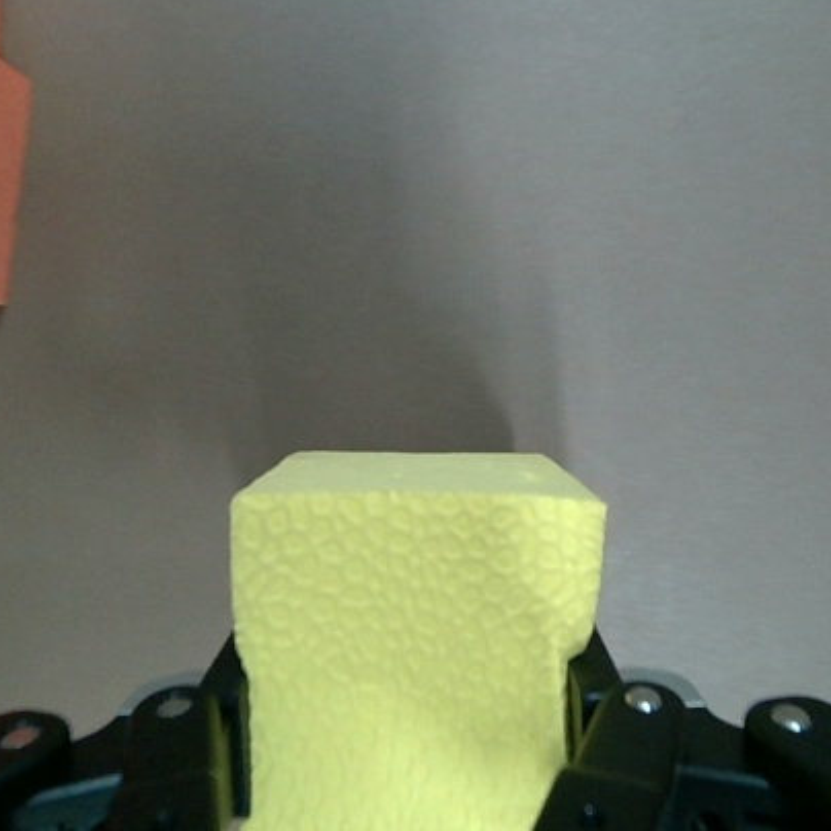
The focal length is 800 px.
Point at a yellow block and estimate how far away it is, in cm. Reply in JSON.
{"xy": [416, 589], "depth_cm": 12.2}
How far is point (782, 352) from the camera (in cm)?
21.2
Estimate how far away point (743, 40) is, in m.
0.219
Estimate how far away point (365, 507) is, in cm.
12.1
